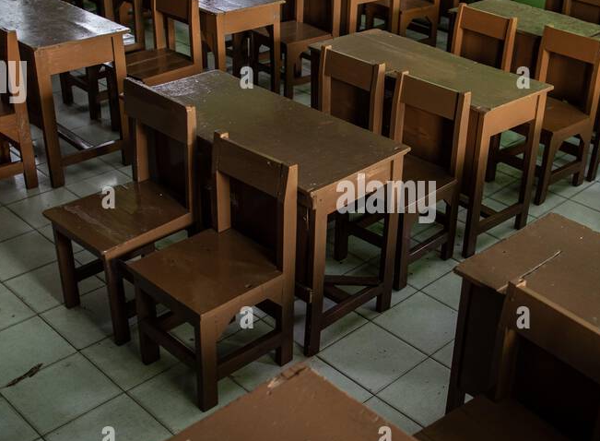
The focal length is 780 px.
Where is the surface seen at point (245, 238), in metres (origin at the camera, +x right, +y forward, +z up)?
(-0.22, 3.30, -0.08)

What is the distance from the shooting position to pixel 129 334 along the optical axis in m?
3.44

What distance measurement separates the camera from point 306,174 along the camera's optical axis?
3092mm

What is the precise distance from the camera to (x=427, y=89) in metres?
3.69

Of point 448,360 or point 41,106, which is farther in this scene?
point 41,106

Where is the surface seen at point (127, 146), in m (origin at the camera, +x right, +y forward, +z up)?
(-1.03, 4.87, 0.44)

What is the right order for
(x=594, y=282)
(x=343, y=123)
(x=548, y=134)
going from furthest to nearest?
1. (x=548, y=134)
2. (x=343, y=123)
3. (x=594, y=282)

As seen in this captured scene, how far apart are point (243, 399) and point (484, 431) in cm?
87

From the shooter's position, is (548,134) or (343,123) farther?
(548,134)

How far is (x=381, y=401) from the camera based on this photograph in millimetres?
3097

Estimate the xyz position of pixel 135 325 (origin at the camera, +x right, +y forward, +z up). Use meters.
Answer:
(-0.73, 3.59, -0.47)

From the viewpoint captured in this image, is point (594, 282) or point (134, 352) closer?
point (594, 282)

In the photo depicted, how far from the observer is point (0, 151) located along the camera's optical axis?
4.73 m

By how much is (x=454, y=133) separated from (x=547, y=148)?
1001 mm

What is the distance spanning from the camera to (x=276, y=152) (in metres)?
3.25

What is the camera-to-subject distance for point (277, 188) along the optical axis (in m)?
2.87

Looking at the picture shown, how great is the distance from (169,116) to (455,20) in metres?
2.36

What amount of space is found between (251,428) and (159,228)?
176 centimetres

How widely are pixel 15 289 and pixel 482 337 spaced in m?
2.27

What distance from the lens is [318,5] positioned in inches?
233

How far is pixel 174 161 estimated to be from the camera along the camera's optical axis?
3.56 m

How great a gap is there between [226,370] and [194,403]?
201mm

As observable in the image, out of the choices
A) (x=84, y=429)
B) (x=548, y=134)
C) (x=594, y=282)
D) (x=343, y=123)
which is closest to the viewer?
(x=594, y=282)
